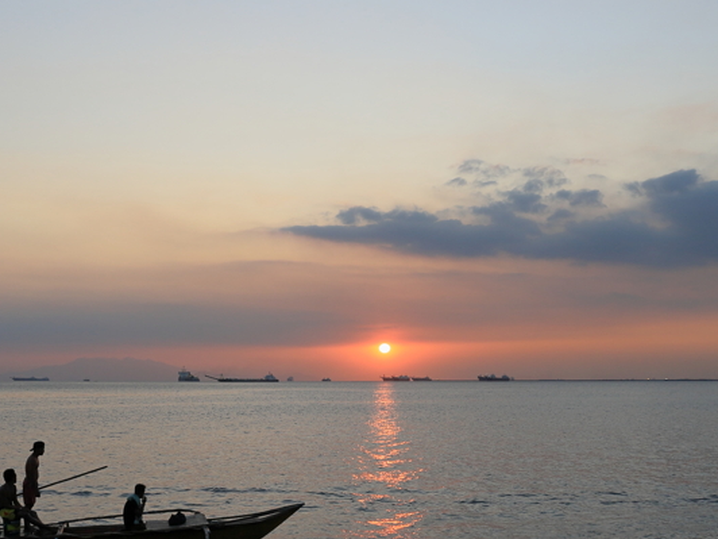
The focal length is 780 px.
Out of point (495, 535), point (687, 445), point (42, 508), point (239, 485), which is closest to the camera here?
point (495, 535)

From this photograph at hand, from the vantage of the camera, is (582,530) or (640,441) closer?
(582,530)

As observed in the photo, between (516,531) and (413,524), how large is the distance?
438 centimetres

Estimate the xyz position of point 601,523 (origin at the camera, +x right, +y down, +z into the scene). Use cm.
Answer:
(1000, 1052, 3091)

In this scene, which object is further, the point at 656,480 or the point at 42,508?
the point at 656,480

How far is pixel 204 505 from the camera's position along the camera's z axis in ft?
121

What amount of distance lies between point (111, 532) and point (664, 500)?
85.4ft

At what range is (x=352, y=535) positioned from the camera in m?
29.5

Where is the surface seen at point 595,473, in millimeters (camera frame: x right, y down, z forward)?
(15056, 13039, 47905)

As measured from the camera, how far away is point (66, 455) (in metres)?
61.9

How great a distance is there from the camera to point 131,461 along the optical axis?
5705 cm

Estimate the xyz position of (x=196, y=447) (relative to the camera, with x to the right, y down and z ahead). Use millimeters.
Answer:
(-14217, 15814, 67506)

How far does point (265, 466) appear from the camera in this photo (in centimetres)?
5354

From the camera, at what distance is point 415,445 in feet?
235

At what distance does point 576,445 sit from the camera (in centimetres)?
6811

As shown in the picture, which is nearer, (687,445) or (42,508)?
(42,508)

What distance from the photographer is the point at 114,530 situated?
25.7m

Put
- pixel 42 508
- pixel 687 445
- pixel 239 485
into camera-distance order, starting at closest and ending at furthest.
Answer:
pixel 42 508 → pixel 239 485 → pixel 687 445

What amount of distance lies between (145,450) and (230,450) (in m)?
7.13

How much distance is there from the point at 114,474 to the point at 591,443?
42111 mm

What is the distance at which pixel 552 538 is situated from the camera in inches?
1101

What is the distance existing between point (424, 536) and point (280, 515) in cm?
595

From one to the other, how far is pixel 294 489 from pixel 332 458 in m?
17.1
